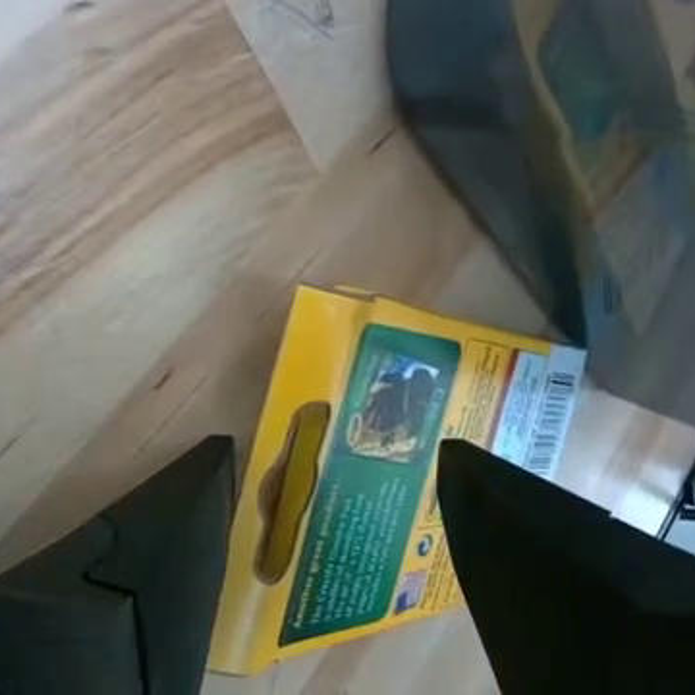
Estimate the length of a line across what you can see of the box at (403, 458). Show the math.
Physical span ≈ 6.8 cm
Edges: (357, 635), (441, 318)
Apparent span = sqrt((441 - 357)^2 + (635 - 318)^2) = 328 px
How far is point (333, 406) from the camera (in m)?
0.109
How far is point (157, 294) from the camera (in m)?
0.095
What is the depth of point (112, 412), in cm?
9.6
